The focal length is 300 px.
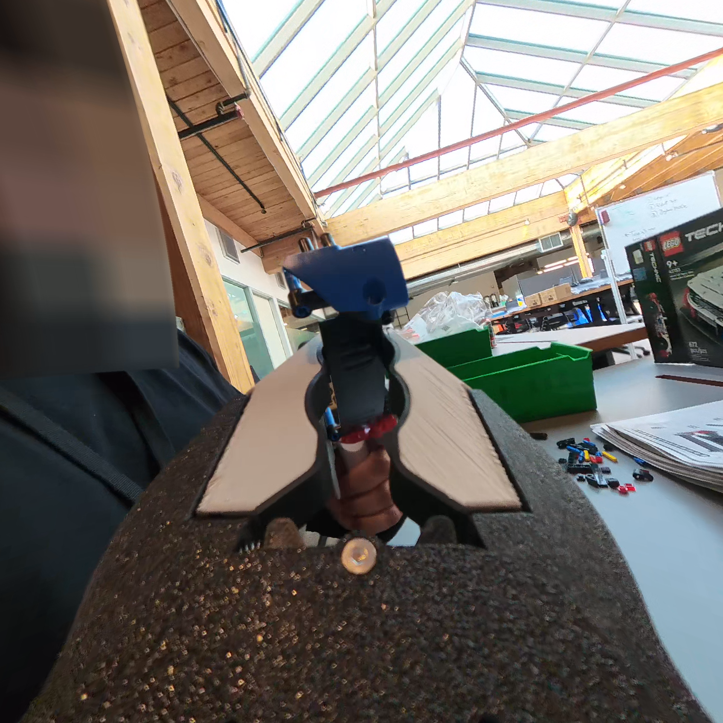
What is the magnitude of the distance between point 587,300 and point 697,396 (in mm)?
3116

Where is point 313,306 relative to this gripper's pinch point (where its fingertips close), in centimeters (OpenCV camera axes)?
(-1.7, -0.6, -4.3)

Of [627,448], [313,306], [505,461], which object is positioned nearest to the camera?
[505,461]

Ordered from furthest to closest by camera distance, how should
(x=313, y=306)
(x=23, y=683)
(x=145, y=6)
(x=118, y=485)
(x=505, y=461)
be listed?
(x=145, y=6) > (x=118, y=485) > (x=23, y=683) > (x=313, y=306) > (x=505, y=461)

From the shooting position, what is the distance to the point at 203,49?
2.119m

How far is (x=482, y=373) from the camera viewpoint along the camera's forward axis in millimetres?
739

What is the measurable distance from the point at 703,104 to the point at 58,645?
7.919 m

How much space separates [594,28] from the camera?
4.439 meters

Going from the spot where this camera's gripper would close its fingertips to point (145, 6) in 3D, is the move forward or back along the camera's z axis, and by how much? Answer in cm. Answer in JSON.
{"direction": "forward", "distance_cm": 182.2}

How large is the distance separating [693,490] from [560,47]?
7265mm

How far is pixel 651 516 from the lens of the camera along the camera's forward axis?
0.864ft

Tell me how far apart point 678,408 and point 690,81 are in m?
8.072

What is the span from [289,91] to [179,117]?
1.856 metres

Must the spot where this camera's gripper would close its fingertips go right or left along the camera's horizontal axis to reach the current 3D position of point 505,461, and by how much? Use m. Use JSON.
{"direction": "right", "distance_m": 0.035}

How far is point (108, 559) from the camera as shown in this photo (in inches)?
2.14

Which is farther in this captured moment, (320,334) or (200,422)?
(200,422)

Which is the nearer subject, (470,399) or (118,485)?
(470,399)

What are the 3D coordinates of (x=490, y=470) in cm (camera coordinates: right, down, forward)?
(3.0, 2.6, 7.1)

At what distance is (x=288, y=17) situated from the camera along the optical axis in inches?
123.50

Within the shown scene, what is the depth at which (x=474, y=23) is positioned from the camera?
4.472 meters

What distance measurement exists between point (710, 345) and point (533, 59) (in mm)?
6884

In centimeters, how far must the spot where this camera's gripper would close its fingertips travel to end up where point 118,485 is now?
19.6

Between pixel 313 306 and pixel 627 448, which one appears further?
pixel 627 448

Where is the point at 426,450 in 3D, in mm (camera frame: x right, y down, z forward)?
(16, 22, 76)

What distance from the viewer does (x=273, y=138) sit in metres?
3.132

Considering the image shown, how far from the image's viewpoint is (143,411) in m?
0.249

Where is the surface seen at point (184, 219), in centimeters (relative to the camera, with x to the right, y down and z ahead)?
(-59.9, -48.1, 102.6)
